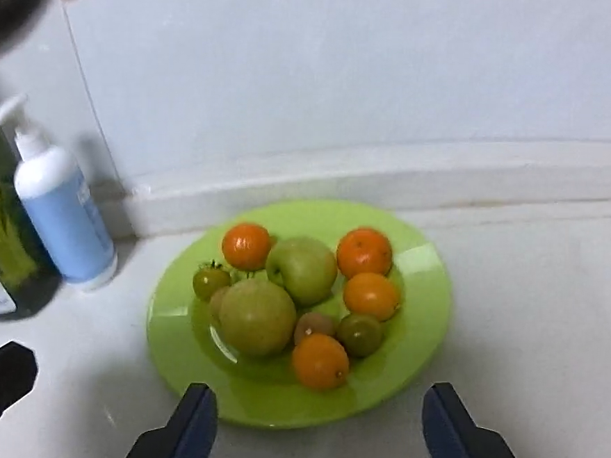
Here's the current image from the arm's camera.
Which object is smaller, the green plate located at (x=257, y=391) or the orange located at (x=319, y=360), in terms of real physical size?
orange
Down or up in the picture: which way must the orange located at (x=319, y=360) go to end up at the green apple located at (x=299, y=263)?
up
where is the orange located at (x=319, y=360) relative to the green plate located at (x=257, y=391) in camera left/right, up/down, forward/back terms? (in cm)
3.8 to the right, then 2.4 up, then 1.6 back
